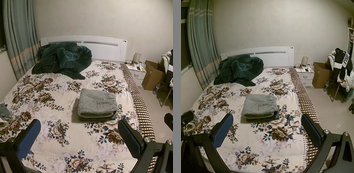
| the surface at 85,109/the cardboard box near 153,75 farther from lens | The cardboard box near 153,75 |
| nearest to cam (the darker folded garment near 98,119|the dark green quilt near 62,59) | The darker folded garment |
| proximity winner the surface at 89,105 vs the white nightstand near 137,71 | The surface at 89,105 |
